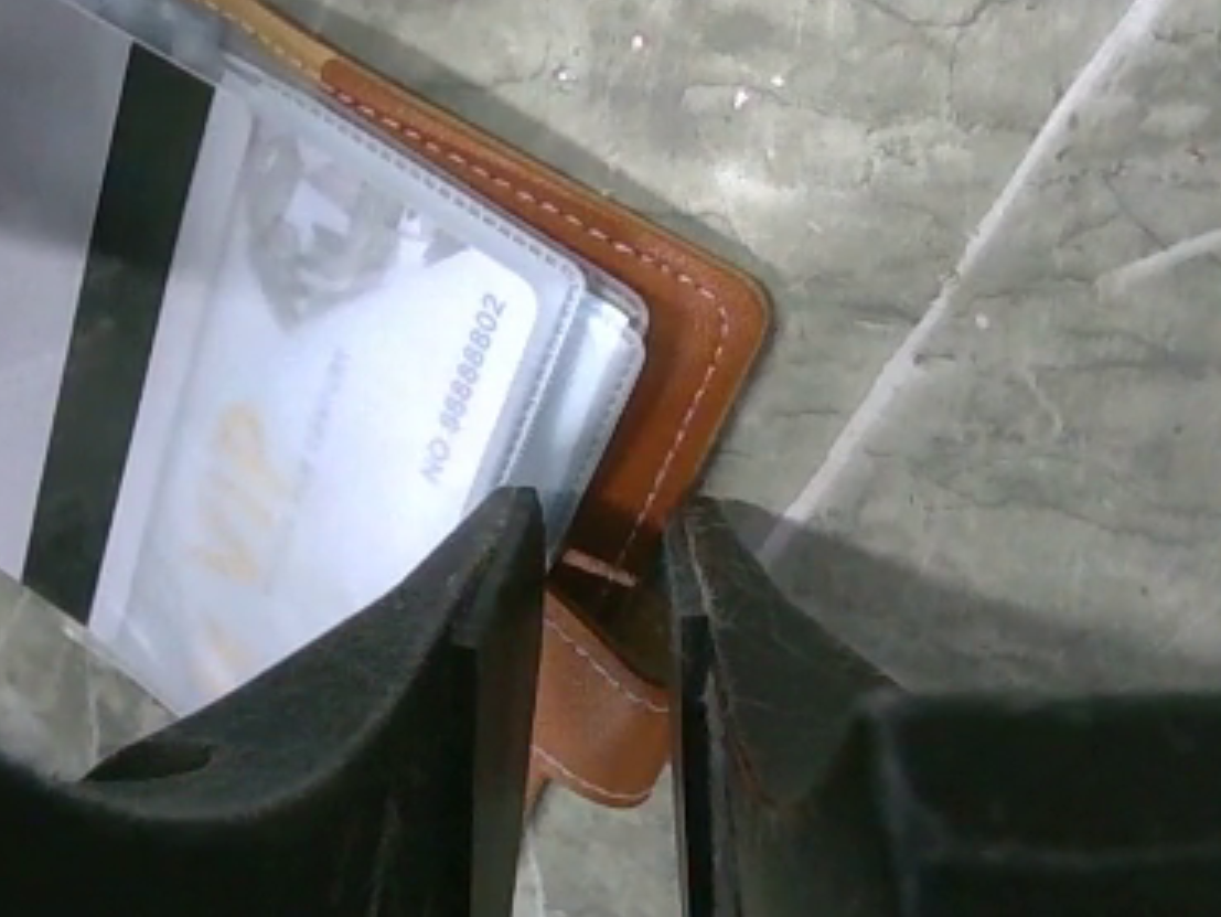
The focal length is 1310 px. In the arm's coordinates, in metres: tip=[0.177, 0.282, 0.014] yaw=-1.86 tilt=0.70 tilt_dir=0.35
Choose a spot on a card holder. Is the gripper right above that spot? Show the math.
Card holder: at (670, 332)
Where the gripper would land: (626, 511)
Offset right in the image ≈ 0.005 m
Offset up in the image ≈ 0.021 m
Image right, in the arm's axes = (cos(yaw), sin(yaw)) = (cos(-1.86), sin(-1.86)) = (-0.285, -0.958)
Image up, in the arm's axes = (-sin(yaw), cos(yaw)) = (0.958, -0.285)
Move = offset right × image right + offset up × image up = 0.005 × (-0.285, -0.958) + 0.021 × (0.958, -0.285) = (0.019, -0.011) m
New position = tip + move = (0.177, 0.282) + (0.019, -0.011) = (0.196, 0.271) m
Distance to move = √(0.019² + (-0.011)²) = 0.022 m
Lined up (within 0.02 m)? 0.022 ≥ 0.02, so no
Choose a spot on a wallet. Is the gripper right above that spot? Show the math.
Wallet: at (272, 309)
Where the gripper would land: (626, 511)
Offset right in the image ≈ -0.043 m
Offset up in the image ≈ 0.019 m
Image right, in the arm's axes = (cos(yaw), sin(yaw)) = (cos(-1.86), sin(-1.86)) = (-0.285, -0.958)
Image up, in the arm's axes = (-sin(yaw), cos(yaw)) = (0.958, -0.285)
Move = offset right × image right + offset up × image up = -0.043 × (-0.285, -0.958) + 0.019 × (0.958, -0.285) = (0.030, 0.036) m
New position = tip + move = (0.177, 0.282) + (0.030, 0.036) = (0.207, 0.318) m
Distance to move = √(0.030² + 0.036²) = 0.047 m
Lined up (within 0.02 m)? 0.047 ≥ 0.02, so no
